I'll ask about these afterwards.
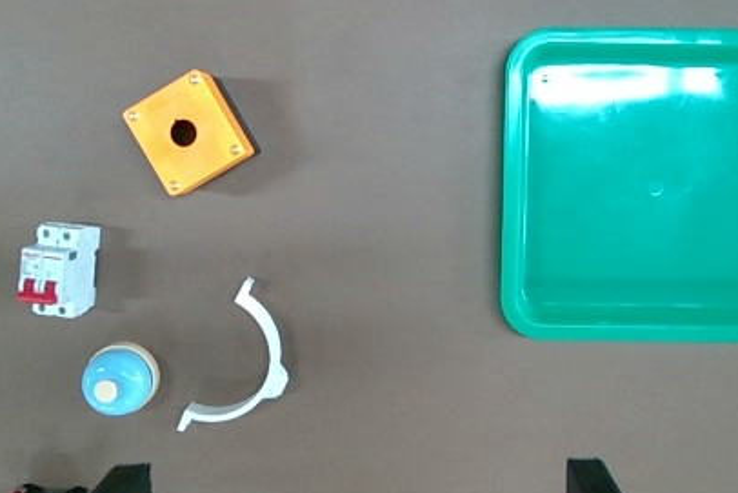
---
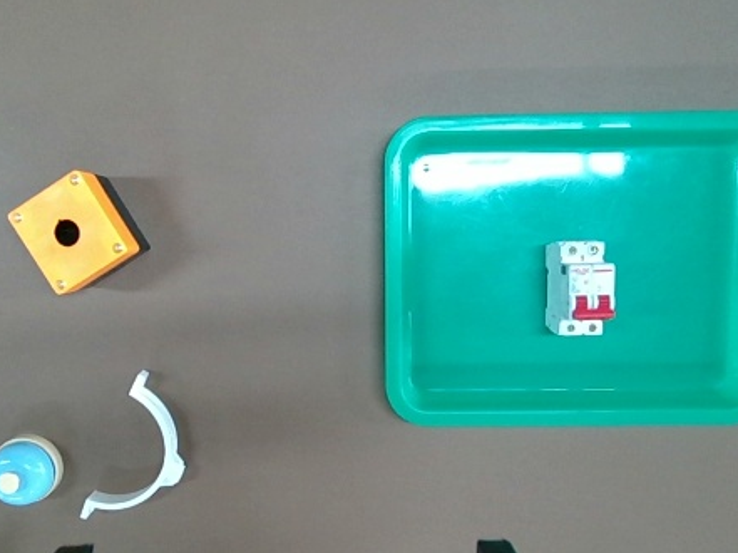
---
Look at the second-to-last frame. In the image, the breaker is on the left.
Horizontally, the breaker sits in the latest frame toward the right.
